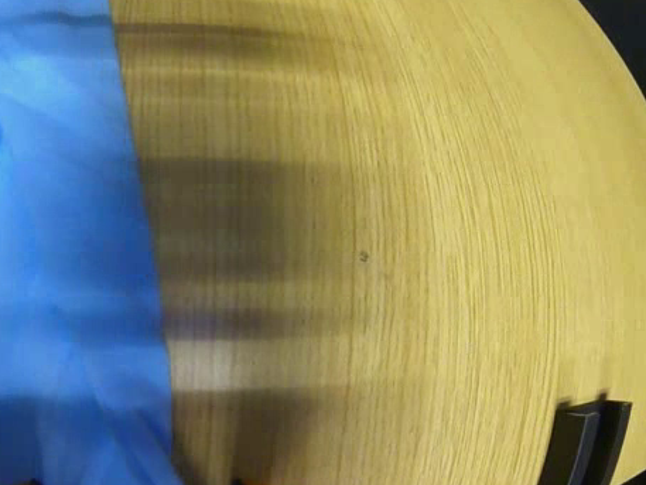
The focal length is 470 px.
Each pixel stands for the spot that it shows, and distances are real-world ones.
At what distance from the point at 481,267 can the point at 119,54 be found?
15.7 cm

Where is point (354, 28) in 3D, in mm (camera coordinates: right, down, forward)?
(24, -105, 183)

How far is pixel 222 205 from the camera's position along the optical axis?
13.7 centimetres

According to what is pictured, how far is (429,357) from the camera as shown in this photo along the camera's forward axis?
0.495 feet

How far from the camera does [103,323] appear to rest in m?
0.115

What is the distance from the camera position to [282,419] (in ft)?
0.422

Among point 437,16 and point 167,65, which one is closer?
point 167,65

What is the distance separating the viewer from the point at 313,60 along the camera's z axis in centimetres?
16.8

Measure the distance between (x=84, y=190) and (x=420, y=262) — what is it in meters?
0.114

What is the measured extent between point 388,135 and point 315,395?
107mm

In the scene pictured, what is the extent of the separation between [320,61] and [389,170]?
55 millimetres

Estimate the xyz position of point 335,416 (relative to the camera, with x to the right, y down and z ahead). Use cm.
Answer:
(0.7, 6.0, 13.5)

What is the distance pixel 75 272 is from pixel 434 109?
0.157 m

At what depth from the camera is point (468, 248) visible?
0.169 metres

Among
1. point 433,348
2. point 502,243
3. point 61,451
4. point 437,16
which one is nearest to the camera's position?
point 61,451

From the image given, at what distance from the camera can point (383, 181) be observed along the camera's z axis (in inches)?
6.36

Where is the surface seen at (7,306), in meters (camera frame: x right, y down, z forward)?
(-0.088, 0.020, 0.104)

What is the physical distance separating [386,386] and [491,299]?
0.193ft

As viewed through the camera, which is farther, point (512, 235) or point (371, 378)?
point (512, 235)

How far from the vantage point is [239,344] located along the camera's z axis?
129 millimetres

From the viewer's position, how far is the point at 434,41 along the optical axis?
202mm

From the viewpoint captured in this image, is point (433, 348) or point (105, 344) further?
point (433, 348)

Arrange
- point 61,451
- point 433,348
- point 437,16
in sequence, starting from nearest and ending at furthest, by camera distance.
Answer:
1. point 61,451
2. point 433,348
3. point 437,16
